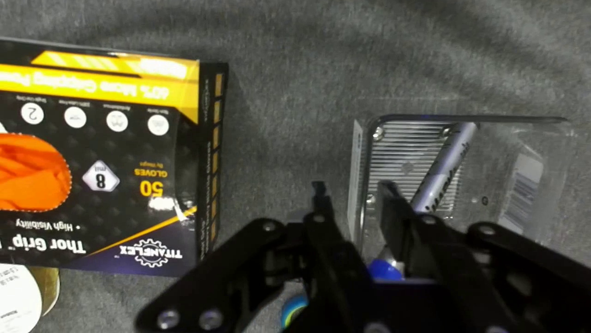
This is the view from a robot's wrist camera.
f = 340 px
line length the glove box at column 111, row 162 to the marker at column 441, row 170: 8 inches
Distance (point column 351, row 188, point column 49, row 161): 8 inches
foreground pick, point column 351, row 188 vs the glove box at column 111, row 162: the glove box at column 111, row 162
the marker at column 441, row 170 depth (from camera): 8 inches
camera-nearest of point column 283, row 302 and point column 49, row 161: point column 49, row 161
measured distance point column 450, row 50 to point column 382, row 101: 2 inches
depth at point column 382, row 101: 9 inches
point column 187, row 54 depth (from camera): 9 inches
